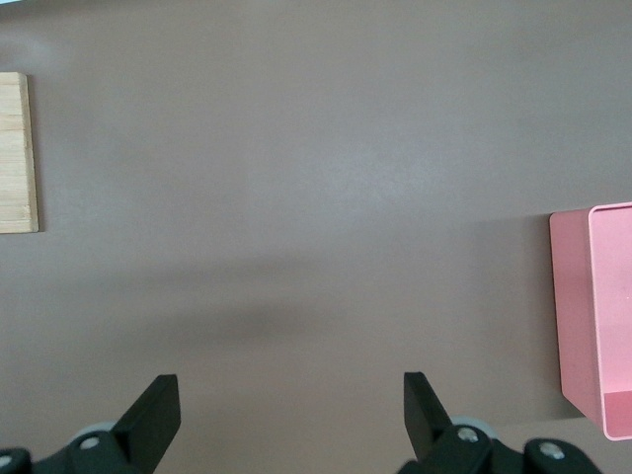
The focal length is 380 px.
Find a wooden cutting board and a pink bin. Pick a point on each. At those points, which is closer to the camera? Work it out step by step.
Wooden cutting board: at (18, 202), depth ≈ 57.4 cm
Pink bin: at (591, 239), depth ≈ 50.1 cm
Depths: 50.1 < 57.4
Answer: pink bin
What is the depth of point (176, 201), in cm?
59.3
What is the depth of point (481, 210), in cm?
59.9
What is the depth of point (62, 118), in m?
0.586
